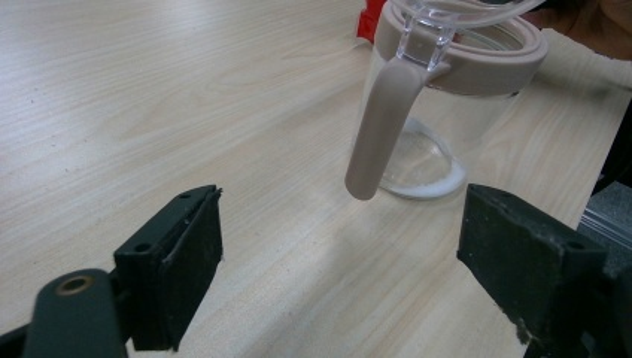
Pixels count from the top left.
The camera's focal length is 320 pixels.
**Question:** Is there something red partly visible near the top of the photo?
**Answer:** Yes, part of a red object is visible near the top.

**Question:** So is the point at column 380, row 127 further from the camera than 20 centimetres, would you say?
**Answer:** no

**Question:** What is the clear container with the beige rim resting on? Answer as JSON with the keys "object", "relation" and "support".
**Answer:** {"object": "clear container", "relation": "on", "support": "wooden table"}

**Question:** what depth is the point at column 488, row 81 at
(Unit: cm) No need to be exact. Don't use digits.
**Answer:** fourteen centimetres

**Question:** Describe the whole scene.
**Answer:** A clear container with a beige rim and a beige handle stands on a light wood-grain table. Two dark gripper fingers reach in from the lower left and lower right, with open space between them. A bit of something red shows behind the container.

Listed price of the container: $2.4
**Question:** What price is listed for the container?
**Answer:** $2.4

